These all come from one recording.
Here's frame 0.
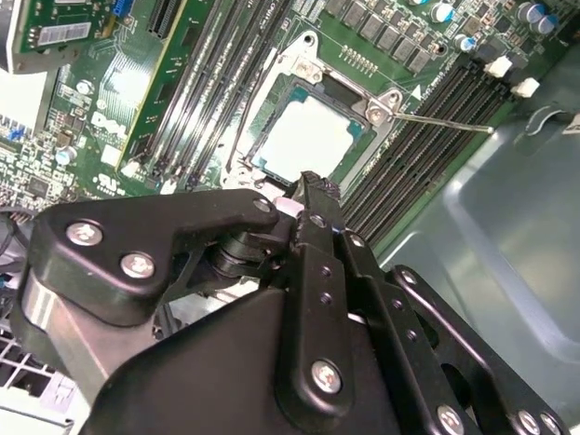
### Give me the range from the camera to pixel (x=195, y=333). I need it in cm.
6.7

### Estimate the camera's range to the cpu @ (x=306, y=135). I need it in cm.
20.7

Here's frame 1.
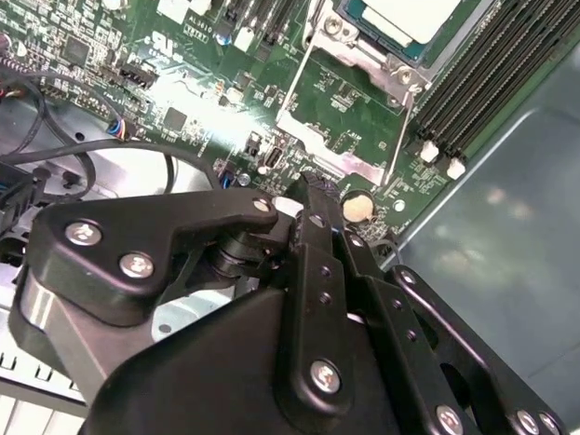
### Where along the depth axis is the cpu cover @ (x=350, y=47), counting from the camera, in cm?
18.5

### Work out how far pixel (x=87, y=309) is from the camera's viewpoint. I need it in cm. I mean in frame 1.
6.5

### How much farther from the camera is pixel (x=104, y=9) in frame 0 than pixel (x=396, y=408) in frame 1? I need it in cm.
9.1

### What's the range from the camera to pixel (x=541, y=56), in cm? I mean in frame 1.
19.1

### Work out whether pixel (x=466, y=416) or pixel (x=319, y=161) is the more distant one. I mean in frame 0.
pixel (x=319, y=161)

